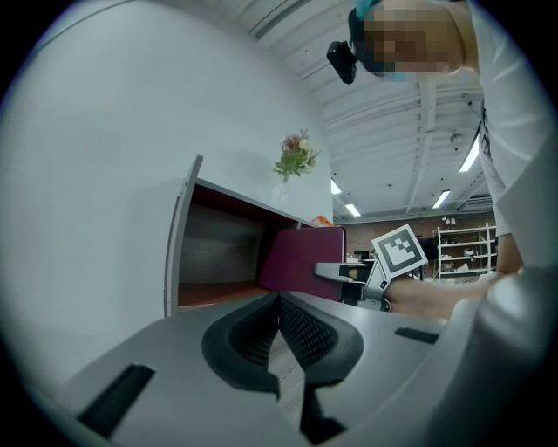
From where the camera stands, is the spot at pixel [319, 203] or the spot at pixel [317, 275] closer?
It looks like the spot at pixel [317, 275] is nearer.
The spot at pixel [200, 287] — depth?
264 millimeters.
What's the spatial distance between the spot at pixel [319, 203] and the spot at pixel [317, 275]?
Roughly 669 millimeters.
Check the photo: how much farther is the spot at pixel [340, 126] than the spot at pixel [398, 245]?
Something like 1394 millimeters.
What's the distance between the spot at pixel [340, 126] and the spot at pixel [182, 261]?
approx 2279 millimeters
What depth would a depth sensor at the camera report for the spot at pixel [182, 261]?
Estimated at 269 millimeters.
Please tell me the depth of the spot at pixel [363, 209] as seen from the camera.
The depth is 4084 millimeters.
